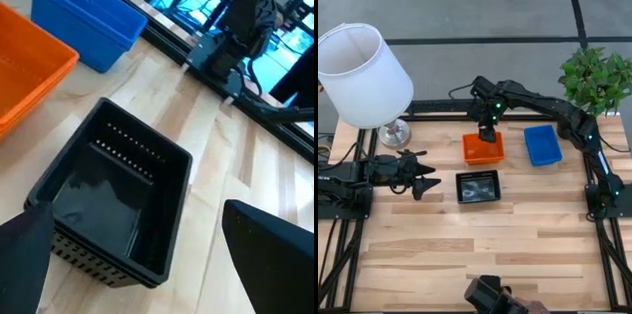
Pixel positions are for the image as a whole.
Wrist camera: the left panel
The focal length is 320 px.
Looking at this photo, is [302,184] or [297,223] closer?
[297,223]

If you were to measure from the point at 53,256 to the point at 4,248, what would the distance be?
0.674 feet

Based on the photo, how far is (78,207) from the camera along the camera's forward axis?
29.2 centimetres

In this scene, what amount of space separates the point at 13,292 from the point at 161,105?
46.0 centimetres

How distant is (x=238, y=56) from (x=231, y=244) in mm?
577

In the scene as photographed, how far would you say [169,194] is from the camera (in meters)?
0.316

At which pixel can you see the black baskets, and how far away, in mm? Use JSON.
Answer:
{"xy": [115, 197], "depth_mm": 327}

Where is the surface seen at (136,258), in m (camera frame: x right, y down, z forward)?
(-0.018, 0.087, 0.276)

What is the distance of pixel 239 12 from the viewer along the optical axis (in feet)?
1.896

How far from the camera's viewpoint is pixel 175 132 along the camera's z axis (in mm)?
485

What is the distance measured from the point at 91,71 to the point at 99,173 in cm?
19.6

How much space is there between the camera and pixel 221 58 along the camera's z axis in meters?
0.637

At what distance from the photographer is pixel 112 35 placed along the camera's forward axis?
0.422 meters

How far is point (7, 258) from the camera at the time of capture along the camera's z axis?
6.5cm

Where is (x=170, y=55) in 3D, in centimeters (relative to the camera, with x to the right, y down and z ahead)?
(2.5, -20.0, 64.8)

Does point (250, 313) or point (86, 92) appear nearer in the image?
point (250, 313)

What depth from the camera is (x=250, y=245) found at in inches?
3.68

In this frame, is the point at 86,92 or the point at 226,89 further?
the point at 226,89
